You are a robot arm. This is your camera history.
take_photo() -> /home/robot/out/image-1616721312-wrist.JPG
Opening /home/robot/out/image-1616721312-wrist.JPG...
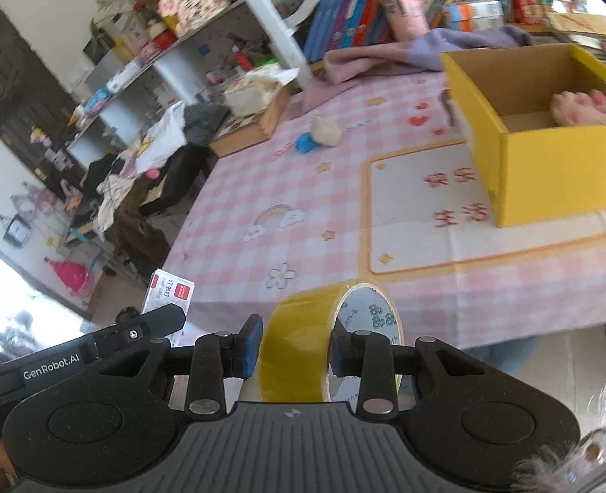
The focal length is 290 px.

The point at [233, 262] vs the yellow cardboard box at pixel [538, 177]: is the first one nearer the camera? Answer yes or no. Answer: no
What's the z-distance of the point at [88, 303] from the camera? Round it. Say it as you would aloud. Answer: seventy-nine inches
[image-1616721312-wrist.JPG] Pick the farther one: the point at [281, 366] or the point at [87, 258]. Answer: the point at [87, 258]
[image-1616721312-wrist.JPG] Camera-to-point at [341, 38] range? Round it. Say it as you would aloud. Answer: twenty-five inches
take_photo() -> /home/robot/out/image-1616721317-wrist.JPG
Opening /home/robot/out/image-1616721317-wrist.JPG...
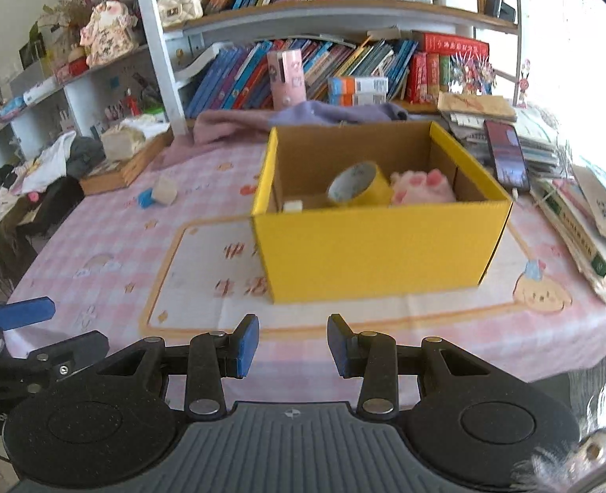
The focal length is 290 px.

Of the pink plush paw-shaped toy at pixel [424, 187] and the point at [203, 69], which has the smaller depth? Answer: the pink plush paw-shaped toy at pixel [424, 187]
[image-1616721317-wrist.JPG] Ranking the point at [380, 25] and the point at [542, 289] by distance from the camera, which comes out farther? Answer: the point at [380, 25]
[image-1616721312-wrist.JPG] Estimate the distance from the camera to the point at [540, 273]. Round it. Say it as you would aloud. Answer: eight inches
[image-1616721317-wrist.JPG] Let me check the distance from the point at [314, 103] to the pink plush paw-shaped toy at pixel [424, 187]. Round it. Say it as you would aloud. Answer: fifteen inches
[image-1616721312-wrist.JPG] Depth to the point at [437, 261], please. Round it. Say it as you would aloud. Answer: eleven inches
